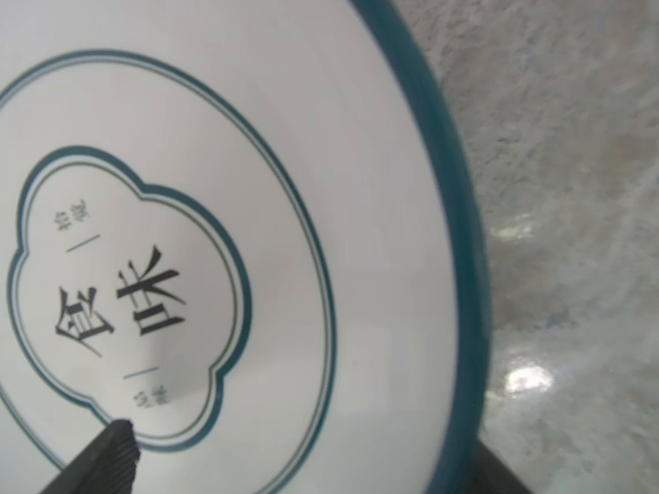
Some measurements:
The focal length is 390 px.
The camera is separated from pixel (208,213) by 3.6 in.
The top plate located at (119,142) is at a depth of 3.6 in.
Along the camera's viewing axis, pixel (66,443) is 4.6 in out.
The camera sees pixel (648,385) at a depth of 4.4 in.
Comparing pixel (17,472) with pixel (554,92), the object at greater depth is pixel (17,472).
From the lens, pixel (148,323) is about 4.0 in away.
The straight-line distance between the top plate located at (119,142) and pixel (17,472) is 4.1 in.
